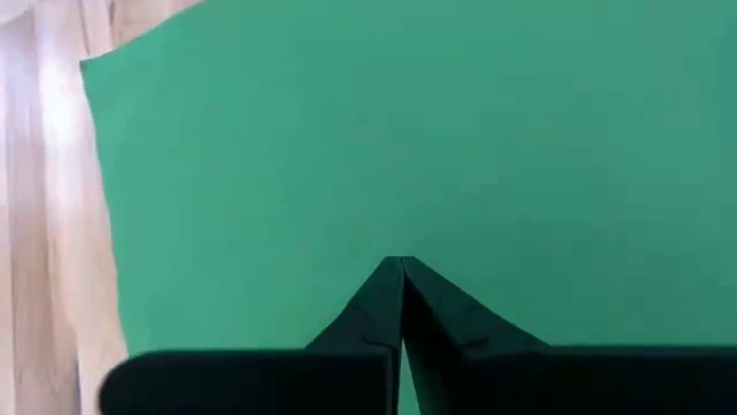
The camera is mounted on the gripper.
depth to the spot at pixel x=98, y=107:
8 inches
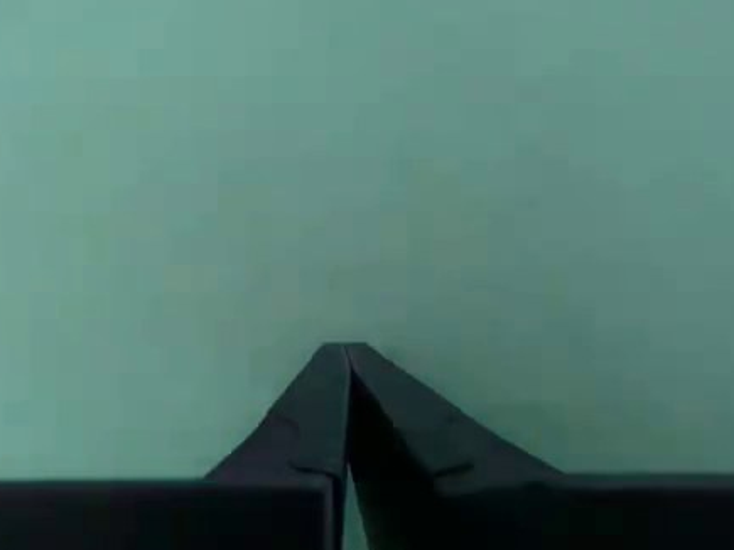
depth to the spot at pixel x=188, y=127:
4 inches
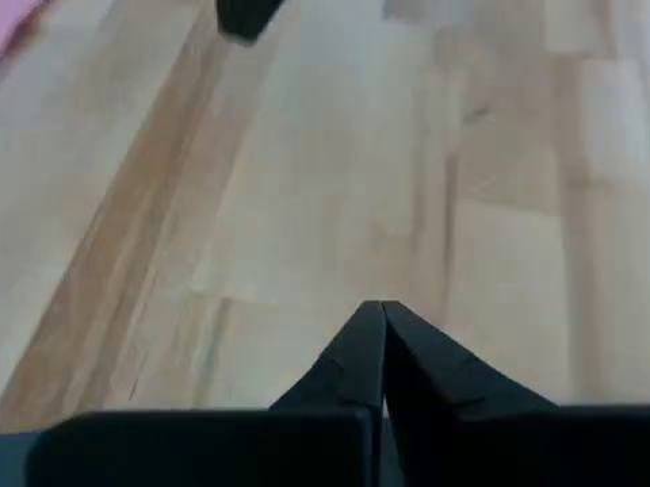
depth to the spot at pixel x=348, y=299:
6 inches
